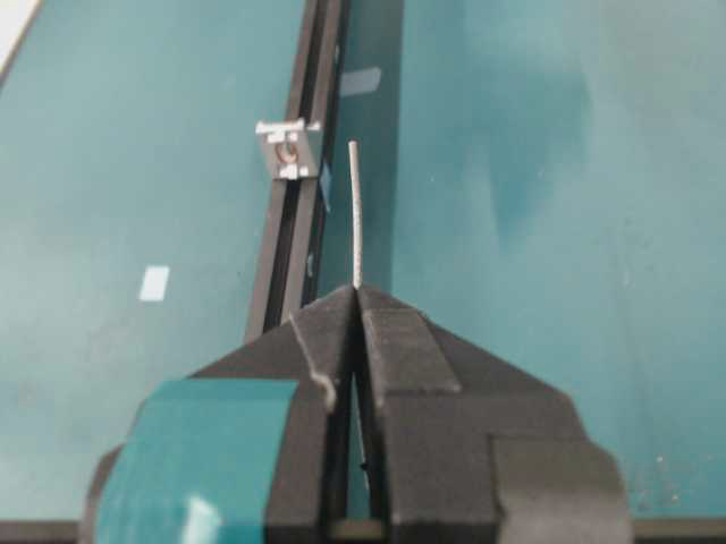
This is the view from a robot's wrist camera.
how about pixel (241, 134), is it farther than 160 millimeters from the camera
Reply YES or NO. YES
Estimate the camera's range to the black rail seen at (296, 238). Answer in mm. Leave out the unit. 284
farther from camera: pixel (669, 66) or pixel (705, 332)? pixel (669, 66)
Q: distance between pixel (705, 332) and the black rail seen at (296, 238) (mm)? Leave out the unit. 160
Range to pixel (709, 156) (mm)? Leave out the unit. 331
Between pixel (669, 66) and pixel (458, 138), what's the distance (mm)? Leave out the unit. 115
